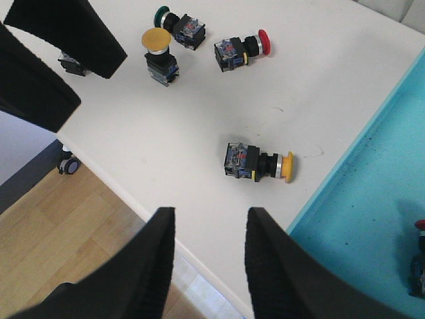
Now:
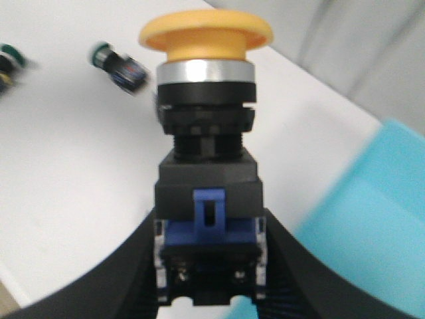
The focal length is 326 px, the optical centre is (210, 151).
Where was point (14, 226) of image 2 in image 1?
[124, 164]
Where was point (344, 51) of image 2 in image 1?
out of view
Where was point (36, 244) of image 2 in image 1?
[143, 176]
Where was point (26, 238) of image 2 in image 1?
[135, 172]
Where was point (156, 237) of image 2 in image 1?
on the gripper
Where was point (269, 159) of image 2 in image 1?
[325, 90]
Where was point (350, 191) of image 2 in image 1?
[407, 108]
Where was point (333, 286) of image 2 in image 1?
on the gripper
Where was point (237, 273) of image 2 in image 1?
moved
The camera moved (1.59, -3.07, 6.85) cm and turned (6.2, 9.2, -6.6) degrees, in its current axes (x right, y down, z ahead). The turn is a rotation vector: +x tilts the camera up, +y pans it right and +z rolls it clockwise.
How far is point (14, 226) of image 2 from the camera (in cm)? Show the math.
Same point in image 1: (124, 164)
Lens distortion: small
Corrected for the turn = (124, 164) rotated by (-6.2, -9.2, 6.6) degrees = (61, 188)
Disparity in x = 61 - 14 = 47 px
Pixels from centre = 61 - 210 = -149 px
Depth = (focal length * move right - pixels from centre * move ahead) / disparity = (326 * 1.59 - (-149) * 6.85) / 47 = (518.34 - (-1020.65)) / 47 = 1538.99 / 47 = 32.7 cm
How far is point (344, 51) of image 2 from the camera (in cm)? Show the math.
Same point in image 1: out of view, so can't triangulate
Estimated depth: about 46.4 cm
